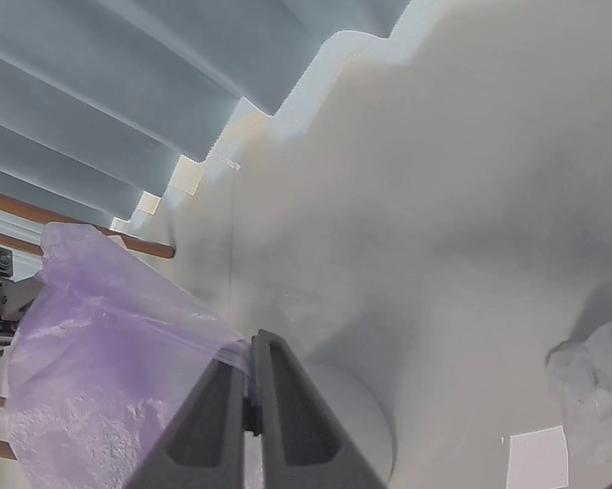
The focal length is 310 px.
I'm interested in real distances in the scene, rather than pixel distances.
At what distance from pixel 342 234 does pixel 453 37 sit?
298 mm

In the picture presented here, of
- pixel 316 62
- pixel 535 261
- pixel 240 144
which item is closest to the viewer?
pixel 535 261

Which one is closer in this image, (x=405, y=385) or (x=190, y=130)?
(x=405, y=385)

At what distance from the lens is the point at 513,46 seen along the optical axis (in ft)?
0.93

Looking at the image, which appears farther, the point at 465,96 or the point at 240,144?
the point at 240,144

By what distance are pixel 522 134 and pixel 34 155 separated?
901mm

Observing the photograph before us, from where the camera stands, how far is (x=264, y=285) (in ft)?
1.50

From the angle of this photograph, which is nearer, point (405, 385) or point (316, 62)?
point (405, 385)

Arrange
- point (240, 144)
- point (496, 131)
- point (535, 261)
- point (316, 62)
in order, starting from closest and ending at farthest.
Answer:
point (535, 261)
point (496, 131)
point (316, 62)
point (240, 144)

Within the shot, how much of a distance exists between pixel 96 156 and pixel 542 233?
0.73 meters

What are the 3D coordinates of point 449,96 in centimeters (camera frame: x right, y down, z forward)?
(17.8, -16.9, 33.8)

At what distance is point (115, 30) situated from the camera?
1.162ft

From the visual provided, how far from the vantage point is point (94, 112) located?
490 mm

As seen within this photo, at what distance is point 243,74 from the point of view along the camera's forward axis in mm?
415

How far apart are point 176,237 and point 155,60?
0.38 metres

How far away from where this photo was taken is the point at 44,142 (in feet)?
1.52

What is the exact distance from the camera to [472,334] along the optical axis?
0.28m

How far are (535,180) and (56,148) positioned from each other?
75.5cm

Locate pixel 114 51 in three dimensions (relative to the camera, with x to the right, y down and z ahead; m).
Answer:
(-0.298, -0.295, 0.374)

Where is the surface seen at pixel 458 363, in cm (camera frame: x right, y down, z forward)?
(14.2, 11.3, 27.9)

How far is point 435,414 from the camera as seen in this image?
0.28 metres

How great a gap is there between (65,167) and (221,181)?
0.42 metres

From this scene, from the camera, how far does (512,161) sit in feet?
0.91
